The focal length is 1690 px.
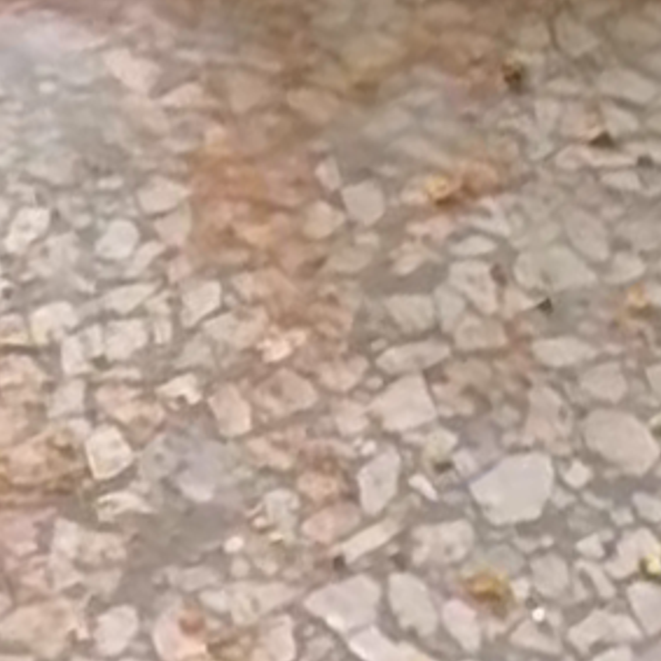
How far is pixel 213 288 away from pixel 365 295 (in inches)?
2.14

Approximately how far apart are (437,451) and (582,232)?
10.9 centimetres

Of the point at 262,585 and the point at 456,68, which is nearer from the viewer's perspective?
the point at 262,585

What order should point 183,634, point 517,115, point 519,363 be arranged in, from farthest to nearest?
point 517,115 → point 519,363 → point 183,634

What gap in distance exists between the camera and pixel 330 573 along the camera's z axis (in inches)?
21.01

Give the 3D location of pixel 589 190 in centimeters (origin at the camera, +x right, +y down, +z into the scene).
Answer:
(9.6, -5.2, 62.9)

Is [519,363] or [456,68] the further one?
[456,68]

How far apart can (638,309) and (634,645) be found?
5.01 inches

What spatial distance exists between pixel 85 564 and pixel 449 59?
0.263 metres

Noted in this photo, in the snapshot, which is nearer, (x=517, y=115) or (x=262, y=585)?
(x=262, y=585)

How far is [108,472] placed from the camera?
56.2cm

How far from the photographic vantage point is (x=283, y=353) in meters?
0.588

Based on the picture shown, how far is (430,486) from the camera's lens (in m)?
0.551

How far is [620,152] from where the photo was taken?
63.9 centimetres

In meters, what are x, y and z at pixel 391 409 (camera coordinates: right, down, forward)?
(0.020, 0.026, 0.569)

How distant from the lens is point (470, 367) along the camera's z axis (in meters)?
0.580

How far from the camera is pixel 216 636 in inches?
20.54

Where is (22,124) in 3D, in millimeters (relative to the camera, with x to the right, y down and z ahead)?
(-124, -82, 673)

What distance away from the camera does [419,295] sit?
599 millimetres

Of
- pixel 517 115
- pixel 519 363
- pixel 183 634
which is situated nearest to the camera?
pixel 183 634

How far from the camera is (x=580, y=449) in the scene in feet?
1.823

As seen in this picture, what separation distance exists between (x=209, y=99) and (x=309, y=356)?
137 mm

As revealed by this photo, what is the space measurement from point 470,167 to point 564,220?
0.043 meters
